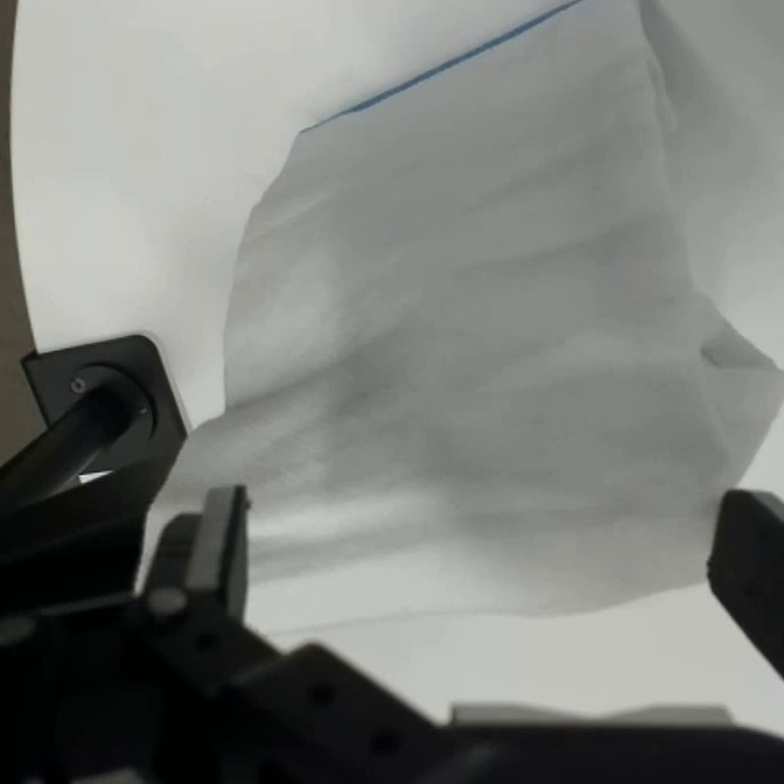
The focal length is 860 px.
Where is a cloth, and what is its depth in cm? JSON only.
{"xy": [478, 337], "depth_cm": 19.9}
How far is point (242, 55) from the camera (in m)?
0.40
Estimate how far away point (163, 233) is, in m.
0.45
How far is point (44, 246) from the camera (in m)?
0.47
